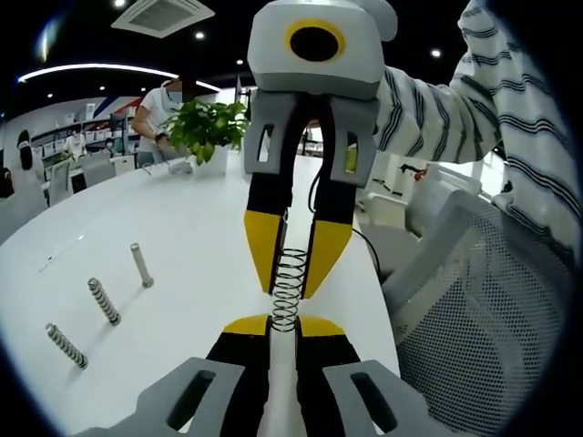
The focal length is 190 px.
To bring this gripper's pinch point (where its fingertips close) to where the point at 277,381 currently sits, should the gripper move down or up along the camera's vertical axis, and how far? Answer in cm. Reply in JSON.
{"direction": "down", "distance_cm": 6.8}

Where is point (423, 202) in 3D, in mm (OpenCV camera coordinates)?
(817, -147, 942)

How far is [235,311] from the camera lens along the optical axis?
186 millimetres

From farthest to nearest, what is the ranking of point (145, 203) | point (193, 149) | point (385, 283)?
point (193, 149) → point (145, 203) → point (385, 283)

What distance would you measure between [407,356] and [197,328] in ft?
0.795

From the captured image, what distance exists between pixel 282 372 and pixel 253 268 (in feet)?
0.490

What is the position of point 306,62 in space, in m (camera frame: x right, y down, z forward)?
(0.010, -0.088, 0.074)

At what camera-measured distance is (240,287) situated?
0.220 meters

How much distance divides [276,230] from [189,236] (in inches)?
10.45

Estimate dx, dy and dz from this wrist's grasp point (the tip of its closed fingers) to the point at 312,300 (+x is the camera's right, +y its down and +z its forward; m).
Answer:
(0.027, 0.027, 0.096)

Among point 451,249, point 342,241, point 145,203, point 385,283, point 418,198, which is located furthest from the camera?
point 418,198

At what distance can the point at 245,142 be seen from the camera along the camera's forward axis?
10.8cm

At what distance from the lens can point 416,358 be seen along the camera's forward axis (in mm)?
146

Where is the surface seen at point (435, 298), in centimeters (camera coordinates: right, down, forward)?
(18.1, 8.7, 17.1)

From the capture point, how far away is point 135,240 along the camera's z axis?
27.2cm

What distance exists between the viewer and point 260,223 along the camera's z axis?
105 millimetres

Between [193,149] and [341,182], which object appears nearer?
[341,182]

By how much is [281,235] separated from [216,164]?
0.703 m

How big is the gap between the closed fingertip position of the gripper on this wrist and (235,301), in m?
0.106

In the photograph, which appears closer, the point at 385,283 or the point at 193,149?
the point at 385,283

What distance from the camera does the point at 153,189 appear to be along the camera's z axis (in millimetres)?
544

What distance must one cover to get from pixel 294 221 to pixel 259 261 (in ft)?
0.983

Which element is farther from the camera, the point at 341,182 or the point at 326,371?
the point at 341,182

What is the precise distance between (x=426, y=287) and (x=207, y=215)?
420 millimetres

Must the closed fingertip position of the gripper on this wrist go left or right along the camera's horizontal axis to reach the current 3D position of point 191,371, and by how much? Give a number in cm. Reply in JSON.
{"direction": "left", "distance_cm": 3.6}

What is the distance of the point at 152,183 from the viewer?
618 mm

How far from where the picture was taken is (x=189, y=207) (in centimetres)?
42.7
